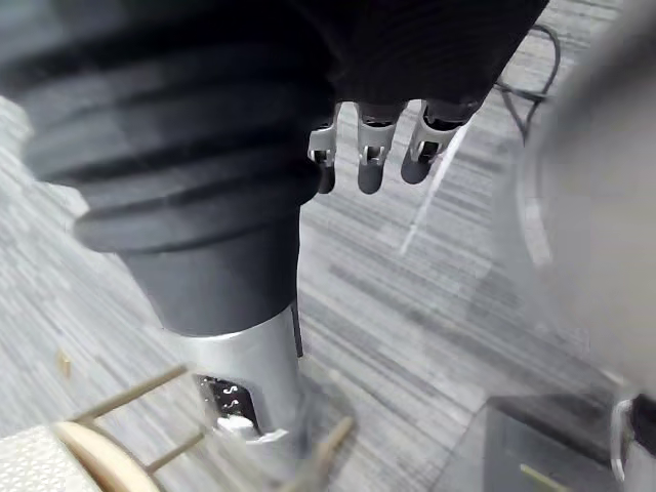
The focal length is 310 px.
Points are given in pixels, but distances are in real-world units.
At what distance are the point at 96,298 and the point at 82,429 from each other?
108.6cm

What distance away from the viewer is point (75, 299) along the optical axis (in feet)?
5.177

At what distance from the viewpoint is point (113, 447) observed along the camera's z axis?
1.798 ft

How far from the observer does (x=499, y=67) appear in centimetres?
8.0

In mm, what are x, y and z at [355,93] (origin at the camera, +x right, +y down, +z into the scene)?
(9, -43, 81)

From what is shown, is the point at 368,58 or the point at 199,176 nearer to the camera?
the point at 199,176

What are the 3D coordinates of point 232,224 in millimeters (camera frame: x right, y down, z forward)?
(-15, -5, 52)

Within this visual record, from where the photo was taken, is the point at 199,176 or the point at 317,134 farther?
the point at 317,134

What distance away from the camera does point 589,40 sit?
1.577ft

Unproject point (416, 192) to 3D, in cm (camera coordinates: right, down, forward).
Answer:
(20.6, -13.8, 65.6)

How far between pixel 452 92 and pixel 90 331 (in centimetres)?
187.8

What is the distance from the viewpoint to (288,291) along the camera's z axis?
0.216ft

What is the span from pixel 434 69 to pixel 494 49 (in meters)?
0.014

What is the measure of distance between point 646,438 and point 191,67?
12.13 inches

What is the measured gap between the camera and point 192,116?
0.045 m

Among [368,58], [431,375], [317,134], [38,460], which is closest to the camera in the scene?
[368,58]

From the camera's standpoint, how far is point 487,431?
611 mm

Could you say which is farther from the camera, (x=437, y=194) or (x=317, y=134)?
(x=437, y=194)

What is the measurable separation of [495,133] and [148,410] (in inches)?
60.20

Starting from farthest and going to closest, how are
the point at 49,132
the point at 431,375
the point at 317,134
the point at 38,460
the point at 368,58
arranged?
the point at 431,375
the point at 38,460
the point at 317,134
the point at 368,58
the point at 49,132

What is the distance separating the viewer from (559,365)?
1.781 feet

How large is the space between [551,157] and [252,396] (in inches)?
9.19

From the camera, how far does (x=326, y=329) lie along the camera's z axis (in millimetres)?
797
